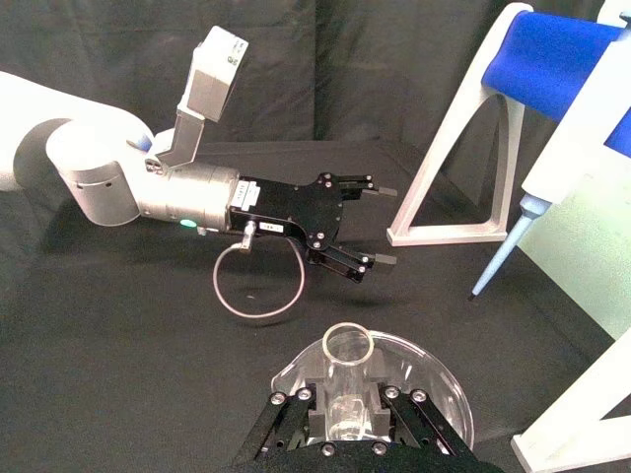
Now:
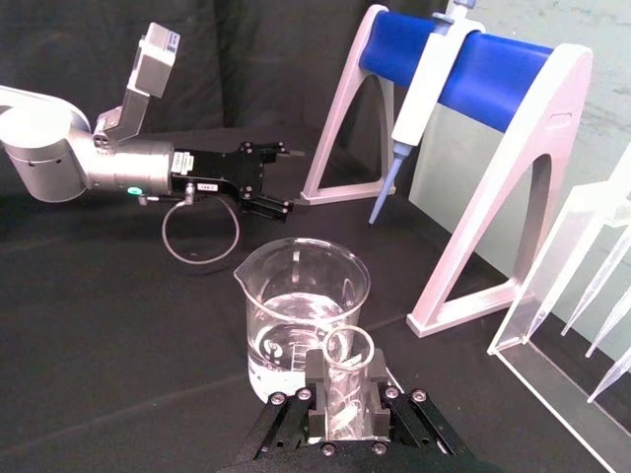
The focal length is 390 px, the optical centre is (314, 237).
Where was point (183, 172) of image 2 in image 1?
[245, 208]
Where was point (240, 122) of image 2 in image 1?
[330, 135]
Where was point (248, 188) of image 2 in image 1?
[320, 235]
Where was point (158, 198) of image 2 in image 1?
[217, 230]
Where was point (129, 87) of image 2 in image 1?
[180, 107]
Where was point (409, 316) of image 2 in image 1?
[516, 439]
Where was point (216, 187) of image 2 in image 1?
[281, 228]
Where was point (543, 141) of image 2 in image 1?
out of view
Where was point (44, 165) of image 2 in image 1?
[93, 187]
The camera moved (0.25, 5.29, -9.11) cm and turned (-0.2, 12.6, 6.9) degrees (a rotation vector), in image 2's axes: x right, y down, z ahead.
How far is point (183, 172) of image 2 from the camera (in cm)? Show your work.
In image 1: (245, 208)
Lens distortion: small
With the camera's turn undone = (245, 208) rotated by (0.2, -12.6, -6.9) degrees = (148, 219)
Parallax in y = 219 - 172 = 47 px
Pixels from centre = 219 - 237 = -18 px
Depth = (focal length * move down - pixels from centre * move ahead) / parallax = (390 * 5.29 - (-18) * (-9.11)) / 47 = (2063.1 - 163.98) / 47 = 1899.12 / 47 = 40.4 cm
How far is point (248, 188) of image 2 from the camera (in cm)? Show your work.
In image 1: (320, 235)
Lens distortion: small
With the camera's turn undone = (320, 235) rotated by (0.2, -12.6, -6.9) degrees = (233, 238)
Parallax in y = 238 - 188 = 50 px
Pixels from centre = 238 - 237 = 1 px
Depth = (focal length * move down - pixels from centre * move ahead) / parallax = (390 * 5.29 - 1 * (-9.11)) / 50 = (2063.1 - (-9.11)) / 50 = 2072.21 / 50 = 41.4 cm
